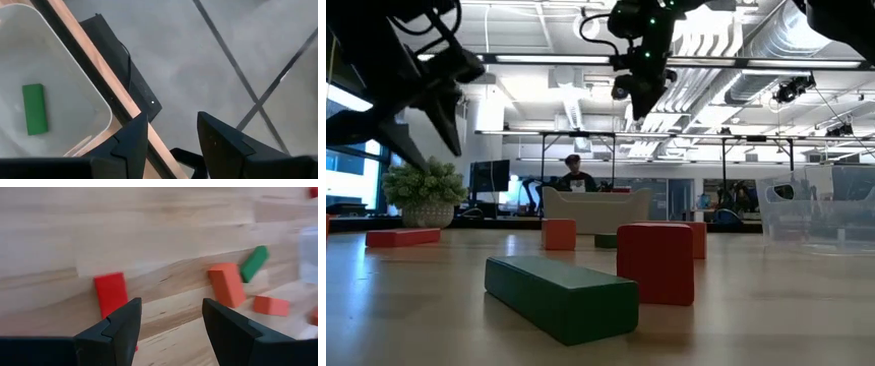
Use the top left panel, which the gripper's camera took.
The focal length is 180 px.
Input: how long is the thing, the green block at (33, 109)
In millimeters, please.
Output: 75 mm.
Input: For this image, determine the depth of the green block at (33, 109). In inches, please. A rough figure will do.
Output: 11 in.
